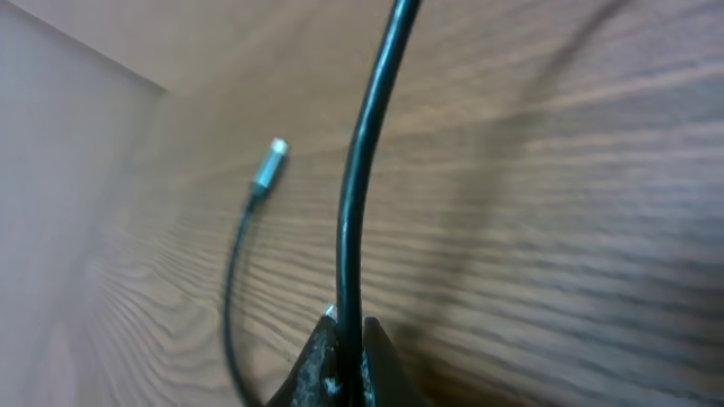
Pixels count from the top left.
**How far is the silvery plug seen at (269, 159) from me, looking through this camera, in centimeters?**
19.8 cm

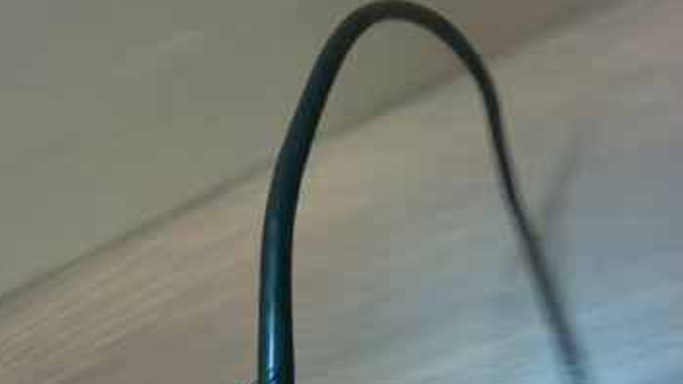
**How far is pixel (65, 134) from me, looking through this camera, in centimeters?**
30.5 cm

